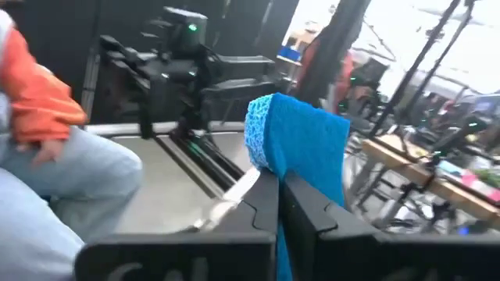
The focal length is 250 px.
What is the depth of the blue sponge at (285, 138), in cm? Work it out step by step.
Actual size ≈ 4.8 cm
Opposite edges: (245, 122), (342, 162)
Size in the image = √((342 − 245)² + (162 − 122)²) = 105 px
Distance from the camera = focal length × actual size / size in the image = 250 × 4.8 / 105 = 11.4 cm
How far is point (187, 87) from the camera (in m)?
0.52
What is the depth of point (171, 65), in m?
0.45
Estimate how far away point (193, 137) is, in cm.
56.9
